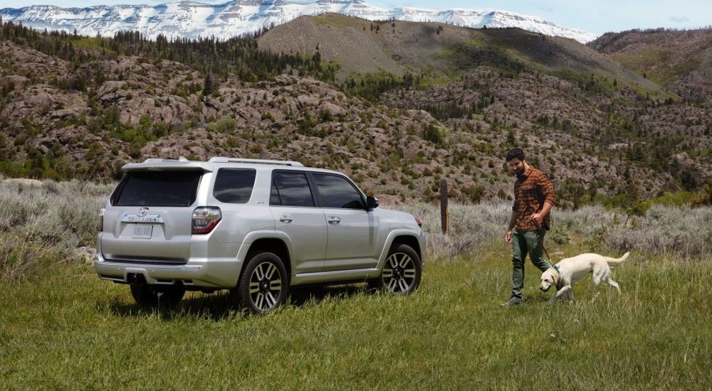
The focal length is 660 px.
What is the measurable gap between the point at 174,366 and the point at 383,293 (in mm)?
4590

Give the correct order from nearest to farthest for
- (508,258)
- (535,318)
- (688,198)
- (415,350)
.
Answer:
1. (415,350)
2. (535,318)
3. (508,258)
4. (688,198)

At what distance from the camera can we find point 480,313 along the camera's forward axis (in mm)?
8508

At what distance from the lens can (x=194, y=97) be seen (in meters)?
68.1

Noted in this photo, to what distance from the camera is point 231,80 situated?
7500 cm

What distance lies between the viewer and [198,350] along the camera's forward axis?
247 inches

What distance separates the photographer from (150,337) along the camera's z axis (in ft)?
22.8

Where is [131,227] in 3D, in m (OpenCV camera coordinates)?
(-2.68, 0.39, 7.94)

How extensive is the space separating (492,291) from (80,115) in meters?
57.6

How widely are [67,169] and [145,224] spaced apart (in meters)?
47.8

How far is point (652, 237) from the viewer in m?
17.4

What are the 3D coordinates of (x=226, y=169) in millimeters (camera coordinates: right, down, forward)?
(-1591, -320, 8180)

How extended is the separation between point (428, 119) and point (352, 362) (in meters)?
71.5

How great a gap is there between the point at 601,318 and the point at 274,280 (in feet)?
12.9

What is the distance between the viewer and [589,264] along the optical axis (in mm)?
9016

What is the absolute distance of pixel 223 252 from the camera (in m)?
7.66

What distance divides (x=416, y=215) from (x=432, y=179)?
3108cm

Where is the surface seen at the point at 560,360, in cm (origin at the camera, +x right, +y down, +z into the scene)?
(181, 146, 588)

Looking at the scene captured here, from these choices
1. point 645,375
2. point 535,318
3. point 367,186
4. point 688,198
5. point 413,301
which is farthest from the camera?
point 367,186

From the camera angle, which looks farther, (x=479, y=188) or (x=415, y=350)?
(x=479, y=188)

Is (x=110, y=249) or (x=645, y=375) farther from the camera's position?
(x=110, y=249)

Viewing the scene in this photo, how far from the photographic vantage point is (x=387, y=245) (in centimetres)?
1002

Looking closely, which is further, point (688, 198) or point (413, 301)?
point (688, 198)
